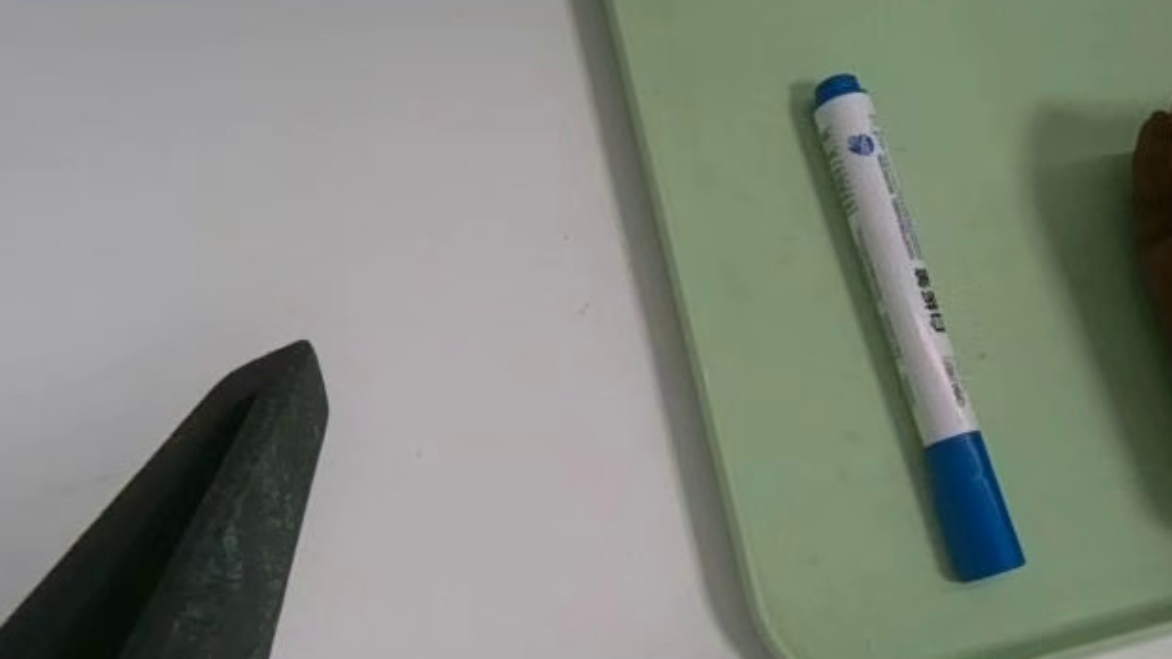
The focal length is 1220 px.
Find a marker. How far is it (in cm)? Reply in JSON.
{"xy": [976, 531], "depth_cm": 31.9}
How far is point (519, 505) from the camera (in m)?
0.305
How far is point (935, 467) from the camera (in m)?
0.324
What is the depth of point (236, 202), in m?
0.305
